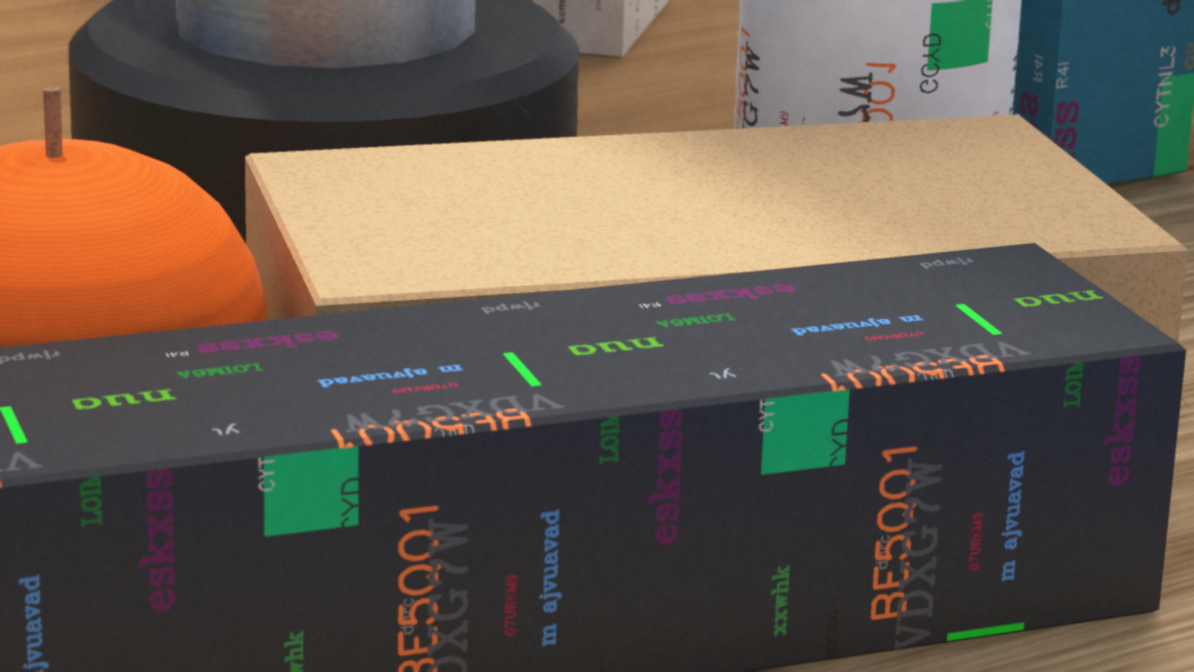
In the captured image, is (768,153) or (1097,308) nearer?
(1097,308)

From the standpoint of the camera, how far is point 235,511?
15.59 inches

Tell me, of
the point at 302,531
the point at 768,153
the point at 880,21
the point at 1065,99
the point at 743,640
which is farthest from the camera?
the point at 1065,99

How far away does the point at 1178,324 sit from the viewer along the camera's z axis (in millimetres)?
491

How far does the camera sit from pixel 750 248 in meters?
0.479

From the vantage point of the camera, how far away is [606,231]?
485 millimetres

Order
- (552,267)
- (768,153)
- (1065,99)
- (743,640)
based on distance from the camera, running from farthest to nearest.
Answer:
(1065,99)
(768,153)
(552,267)
(743,640)

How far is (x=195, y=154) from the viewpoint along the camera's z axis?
56.5cm

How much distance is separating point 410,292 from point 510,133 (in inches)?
4.91

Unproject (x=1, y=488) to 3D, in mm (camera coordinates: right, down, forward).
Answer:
(-74, 19, 384)

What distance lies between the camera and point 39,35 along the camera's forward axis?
71.6cm

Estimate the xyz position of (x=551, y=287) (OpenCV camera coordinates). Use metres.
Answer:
(-0.007, -0.007, 0.462)

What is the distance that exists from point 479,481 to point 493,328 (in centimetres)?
3.6

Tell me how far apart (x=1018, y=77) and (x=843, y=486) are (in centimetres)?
22.1

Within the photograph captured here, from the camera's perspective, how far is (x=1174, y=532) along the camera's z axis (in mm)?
481

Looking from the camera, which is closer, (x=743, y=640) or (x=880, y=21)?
(x=743, y=640)

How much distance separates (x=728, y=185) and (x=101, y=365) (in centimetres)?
12.8

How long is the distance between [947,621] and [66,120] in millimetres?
283

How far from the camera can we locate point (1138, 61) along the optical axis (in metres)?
0.628

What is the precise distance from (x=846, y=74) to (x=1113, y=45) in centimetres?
8.1

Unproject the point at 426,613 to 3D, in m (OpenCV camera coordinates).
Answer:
(-0.023, 0.037, 0.411)

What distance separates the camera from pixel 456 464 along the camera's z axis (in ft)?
1.328

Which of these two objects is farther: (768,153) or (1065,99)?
(1065,99)
